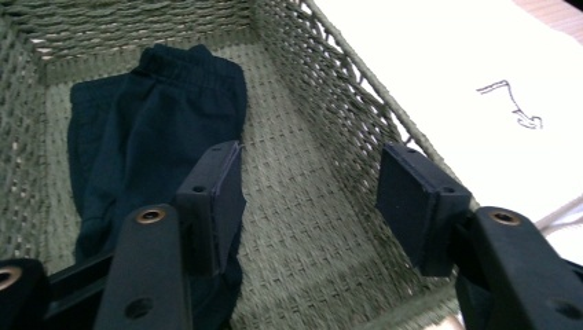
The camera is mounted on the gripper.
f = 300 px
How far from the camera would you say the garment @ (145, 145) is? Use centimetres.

Approximately 21.5 cm.

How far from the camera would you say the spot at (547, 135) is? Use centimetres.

Approximately 32.3 cm.

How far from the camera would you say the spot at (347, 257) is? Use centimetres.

Approximately 24.4 cm.

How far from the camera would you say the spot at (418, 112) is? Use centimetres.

Approximately 33.0 cm.

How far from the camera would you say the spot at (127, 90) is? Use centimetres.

Approximately 25.4 cm.

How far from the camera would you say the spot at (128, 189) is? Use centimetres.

Approximately 18.2 cm.

